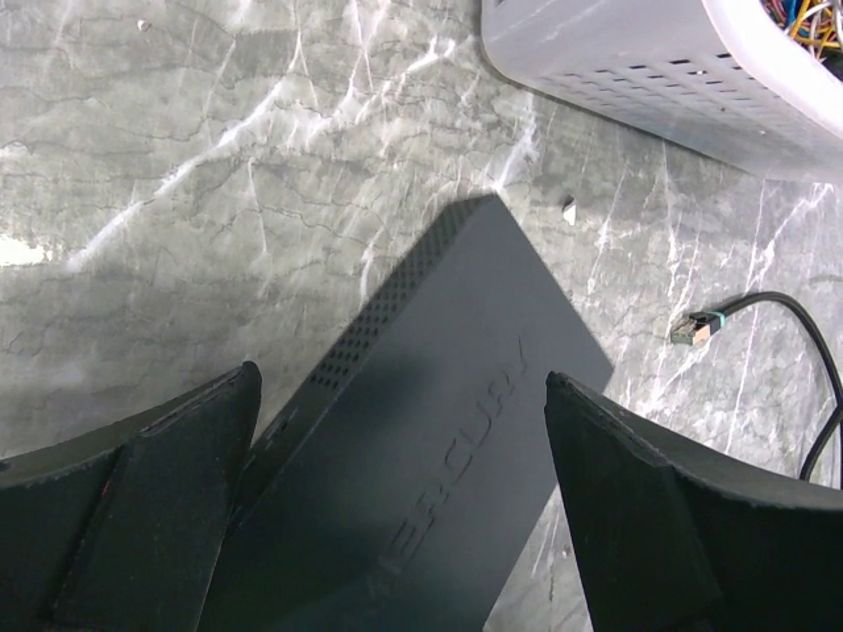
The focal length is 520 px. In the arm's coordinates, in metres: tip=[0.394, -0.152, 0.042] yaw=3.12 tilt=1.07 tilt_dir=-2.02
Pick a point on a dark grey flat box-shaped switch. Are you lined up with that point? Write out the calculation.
Dark grey flat box-shaped switch: at (461, 303)
Going straight down, the gripper lands at: (387, 379)
Offset right in the picture ≈ 0.029 m
Offset up in the picture ≈ 0.025 m
Picture right, in the arm's axes = (cos(yaw), sin(yaw)) = (cos(3.12), sin(3.12)) = (-1.000, 0.022)
Picture up, in the arm's axes = (-sin(yaw), cos(yaw)) = (-0.022, -1.000)
Move = offset right * picture right + offset up * picture up = 0.029 * (-1.000, 0.022) + 0.025 * (-0.022, -1.000) = (-0.030, -0.024) m
Goal = tip + move = (0.394, -0.152) + (-0.030, -0.024) = (0.364, -0.176) m
Length of the move = sqrt((-0.030)^2 + (-0.024)^2) = 0.038 m
Lined up (within 0.02 m)? 0.038 >= 0.02, so no
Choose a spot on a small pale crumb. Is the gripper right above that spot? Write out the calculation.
Small pale crumb: at (569, 208)
Going straight down, the gripper lands at: (387, 379)
Offset right in the picture ≈ 0.112 m
Offset up in the picture ≈ 0.073 m
Picture right, in the arm's axes = (cos(yaw), sin(yaw)) = (cos(3.12), sin(3.12)) = (-1.000, 0.022)
Picture up, in the arm's axes = (-sin(yaw), cos(yaw)) = (-0.022, -1.000)
Move = offset right * picture right + offset up * picture up = 0.112 * (-1.000, 0.022) + 0.073 * (-0.022, -1.000) = (-0.114, -0.071) m
Goal = tip + move = (0.394, -0.152) + (-0.114, -0.071) = (0.280, -0.223) m
Length of the move = sqrt((-0.114)^2 + (-0.071)^2) = 0.134 m
Lined up (within 0.02 m)? 0.134 >= 0.02, so no
